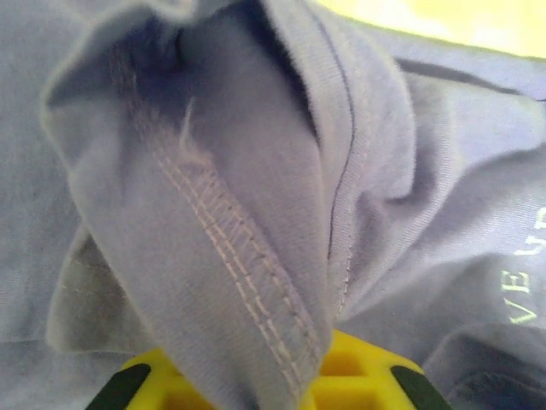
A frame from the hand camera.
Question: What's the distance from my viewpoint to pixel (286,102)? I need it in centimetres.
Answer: 8.0

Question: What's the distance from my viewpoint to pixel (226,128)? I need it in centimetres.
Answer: 7.6

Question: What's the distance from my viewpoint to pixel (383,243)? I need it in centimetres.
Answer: 10.3

